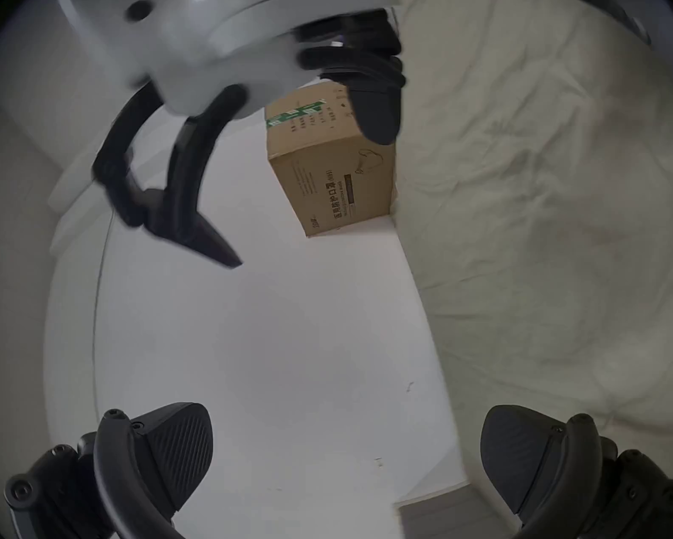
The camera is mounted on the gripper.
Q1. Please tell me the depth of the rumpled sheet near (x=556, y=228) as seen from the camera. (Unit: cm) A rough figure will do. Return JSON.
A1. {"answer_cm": 24}

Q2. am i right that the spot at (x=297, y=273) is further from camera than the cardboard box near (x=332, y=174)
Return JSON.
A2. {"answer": true}

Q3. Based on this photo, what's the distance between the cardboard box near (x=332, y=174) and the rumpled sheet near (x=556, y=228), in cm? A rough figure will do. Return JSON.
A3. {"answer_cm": 87}

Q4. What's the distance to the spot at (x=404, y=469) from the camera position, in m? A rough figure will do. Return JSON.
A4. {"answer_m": 0.84}

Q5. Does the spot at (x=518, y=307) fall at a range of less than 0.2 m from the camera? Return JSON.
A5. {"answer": false}

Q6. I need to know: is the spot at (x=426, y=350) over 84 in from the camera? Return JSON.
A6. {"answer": false}

